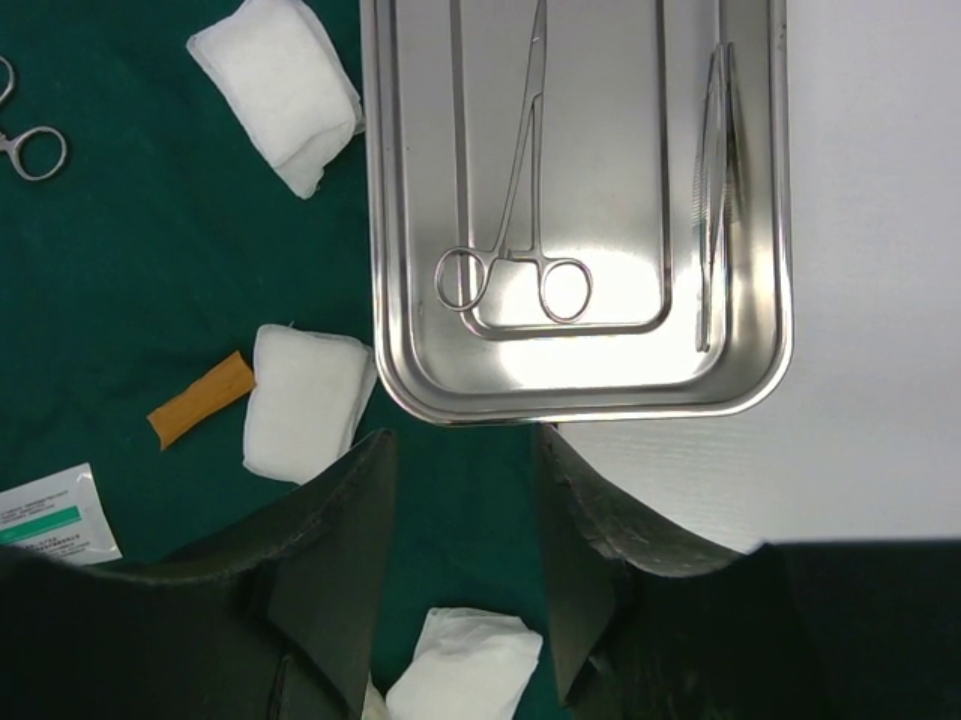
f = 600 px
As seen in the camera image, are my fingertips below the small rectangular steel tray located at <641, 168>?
yes

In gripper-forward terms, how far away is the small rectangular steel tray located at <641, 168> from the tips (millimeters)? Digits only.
151

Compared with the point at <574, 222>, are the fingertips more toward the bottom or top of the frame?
bottom

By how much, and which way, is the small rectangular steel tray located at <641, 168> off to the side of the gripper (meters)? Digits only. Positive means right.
0.075

